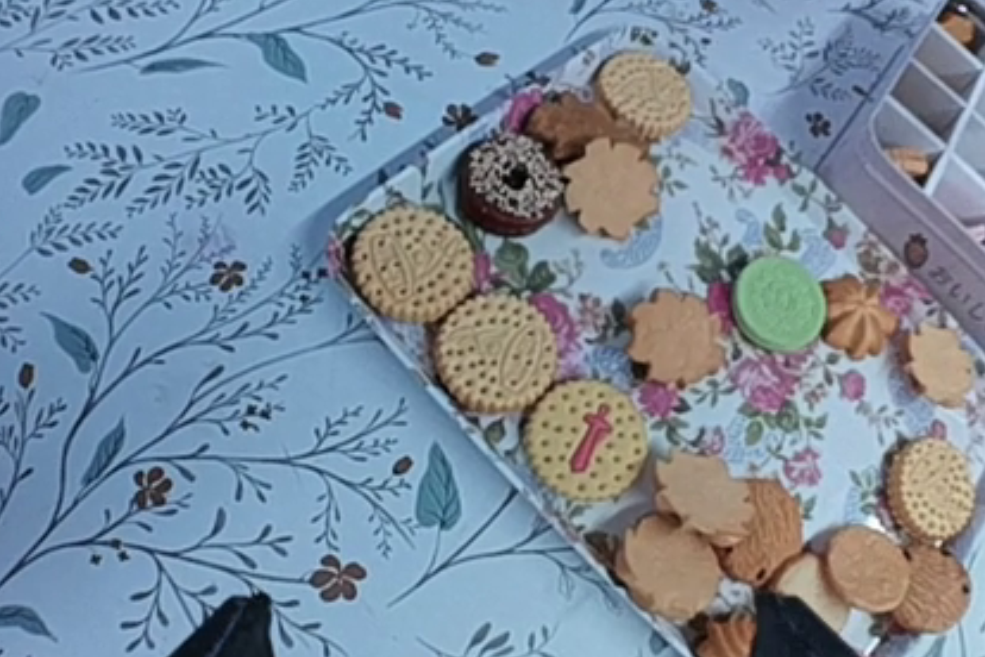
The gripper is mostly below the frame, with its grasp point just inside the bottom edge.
Which direction and how far sideways to align the fingertips with the flowered tray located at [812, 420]? -> Best guess: 13.0 centimetres right.
The gripper tips — how far from the dotted round cookie located at [496, 346]? -> Looks like 21.5 centimetres.
Estimate the distance between the camera and the flowered tray. -> Close to 33.2 centimetres.
